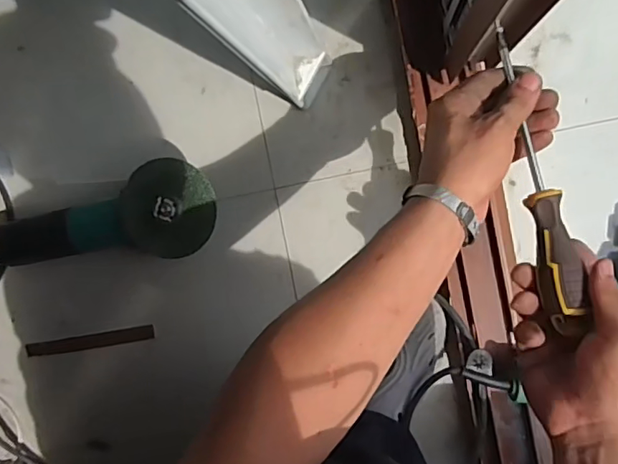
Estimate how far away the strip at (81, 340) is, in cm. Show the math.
Opposite edges: (25, 352), (154, 331)
True span ≈ 16.0 cm
Span in the image = √((154 - 25)² + (352 - 331)²) = 131 px
Focal length ≈ 530 px
Distance from the camera = focal length · true span / span in the image = 530 · 16.0 / 131 = 64.7 cm
